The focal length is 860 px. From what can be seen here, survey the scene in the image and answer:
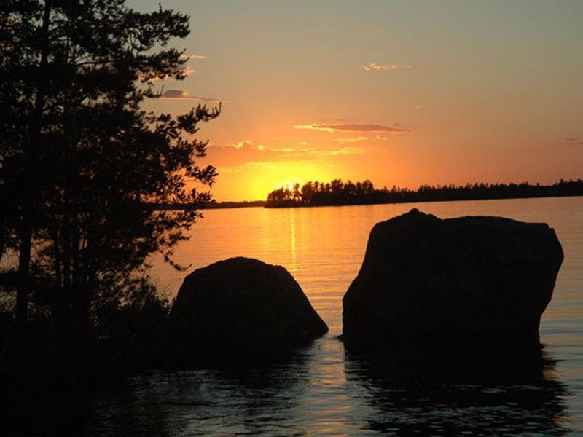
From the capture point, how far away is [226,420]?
15.4 meters

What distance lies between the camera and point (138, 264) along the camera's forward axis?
77.3 feet

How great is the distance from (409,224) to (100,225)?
8.73 m

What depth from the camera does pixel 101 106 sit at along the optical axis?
2406 cm

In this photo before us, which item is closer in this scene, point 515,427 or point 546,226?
point 515,427

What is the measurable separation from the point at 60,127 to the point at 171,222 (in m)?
4.26

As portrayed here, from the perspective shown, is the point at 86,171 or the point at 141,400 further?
the point at 86,171

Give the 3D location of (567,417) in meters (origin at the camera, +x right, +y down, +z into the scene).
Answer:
(4.87, 3.52, 15.20)

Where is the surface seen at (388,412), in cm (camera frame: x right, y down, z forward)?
(178, 357, 1584)

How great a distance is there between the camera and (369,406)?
54.0ft

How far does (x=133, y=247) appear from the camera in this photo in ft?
77.3

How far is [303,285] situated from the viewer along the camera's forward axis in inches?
1724

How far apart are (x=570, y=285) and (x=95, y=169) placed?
24.2 metres

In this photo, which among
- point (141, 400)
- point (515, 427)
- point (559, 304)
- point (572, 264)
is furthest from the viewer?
point (572, 264)

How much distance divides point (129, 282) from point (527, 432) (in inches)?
482

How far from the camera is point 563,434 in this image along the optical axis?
553 inches

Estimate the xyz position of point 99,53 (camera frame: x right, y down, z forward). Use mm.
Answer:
(-5389, -4632, 24156)

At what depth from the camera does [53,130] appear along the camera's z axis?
2362 cm

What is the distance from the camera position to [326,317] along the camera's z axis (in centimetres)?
3119

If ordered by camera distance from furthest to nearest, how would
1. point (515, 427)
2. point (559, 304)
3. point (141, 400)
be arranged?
point (559, 304) → point (141, 400) → point (515, 427)

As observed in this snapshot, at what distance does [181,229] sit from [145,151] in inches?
122

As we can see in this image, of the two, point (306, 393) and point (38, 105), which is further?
point (38, 105)

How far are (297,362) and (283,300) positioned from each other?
9.53 feet
